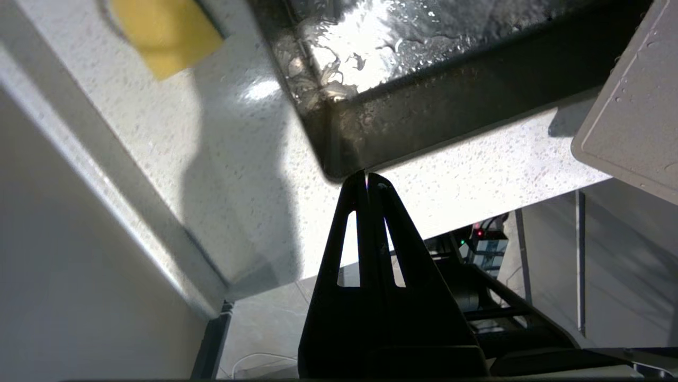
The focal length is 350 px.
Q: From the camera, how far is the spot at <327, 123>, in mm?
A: About 457 mm
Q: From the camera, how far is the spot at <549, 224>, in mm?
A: About 1132 mm
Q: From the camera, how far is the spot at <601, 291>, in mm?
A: About 937 mm
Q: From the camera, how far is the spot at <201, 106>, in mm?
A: About 296 mm
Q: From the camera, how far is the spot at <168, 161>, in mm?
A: About 318 mm
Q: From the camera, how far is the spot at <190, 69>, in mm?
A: About 281 mm
